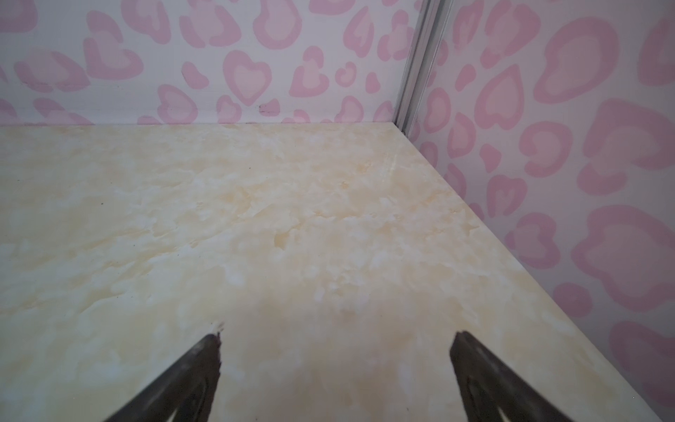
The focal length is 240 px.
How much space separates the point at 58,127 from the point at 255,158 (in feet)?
0.89

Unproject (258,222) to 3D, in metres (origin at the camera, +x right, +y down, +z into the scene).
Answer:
(-0.081, 0.010, 0.246)

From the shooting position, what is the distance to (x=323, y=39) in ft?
1.24

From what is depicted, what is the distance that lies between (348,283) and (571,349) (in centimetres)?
18.7

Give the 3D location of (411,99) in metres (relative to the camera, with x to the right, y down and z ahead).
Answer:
(0.149, -0.206, 0.462)

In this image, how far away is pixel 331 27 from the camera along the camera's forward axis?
0.37 metres

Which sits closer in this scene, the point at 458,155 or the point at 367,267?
the point at 367,267

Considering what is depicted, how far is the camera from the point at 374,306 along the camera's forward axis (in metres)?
0.20

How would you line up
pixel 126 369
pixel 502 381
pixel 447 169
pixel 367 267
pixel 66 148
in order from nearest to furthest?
1. pixel 502 381
2. pixel 126 369
3. pixel 367 267
4. pixel 66 148
5. pixel 447 169

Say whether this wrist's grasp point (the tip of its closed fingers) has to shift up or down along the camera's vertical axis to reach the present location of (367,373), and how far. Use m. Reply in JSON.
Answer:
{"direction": "down", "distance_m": 0.054}

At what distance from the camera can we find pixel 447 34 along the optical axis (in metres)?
0.38

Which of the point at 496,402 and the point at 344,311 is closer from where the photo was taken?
the point at 496,402

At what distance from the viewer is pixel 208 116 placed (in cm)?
40.5

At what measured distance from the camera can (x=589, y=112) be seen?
0.23 m

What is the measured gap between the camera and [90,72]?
33.0cm

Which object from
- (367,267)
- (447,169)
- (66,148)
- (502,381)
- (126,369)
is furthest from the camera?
(447,169)

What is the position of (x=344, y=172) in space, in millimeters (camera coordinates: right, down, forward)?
(12, -51, 325)

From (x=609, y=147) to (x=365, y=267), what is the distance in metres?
0.25

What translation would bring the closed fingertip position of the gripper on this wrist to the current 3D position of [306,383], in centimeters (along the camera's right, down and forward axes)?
(-1.8, 5.5, 6.0)

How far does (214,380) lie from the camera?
0.293 ft

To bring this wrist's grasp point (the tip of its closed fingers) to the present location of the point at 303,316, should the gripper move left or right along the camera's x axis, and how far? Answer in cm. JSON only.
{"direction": "left", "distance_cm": 2.4}

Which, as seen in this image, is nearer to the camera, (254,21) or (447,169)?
(254,21)

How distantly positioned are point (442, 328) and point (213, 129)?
38.4 cm

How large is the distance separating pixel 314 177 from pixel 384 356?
207 millimetres

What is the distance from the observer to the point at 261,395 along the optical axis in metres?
0.15

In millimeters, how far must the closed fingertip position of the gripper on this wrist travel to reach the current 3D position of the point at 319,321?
94

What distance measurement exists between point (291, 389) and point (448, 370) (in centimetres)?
11.1
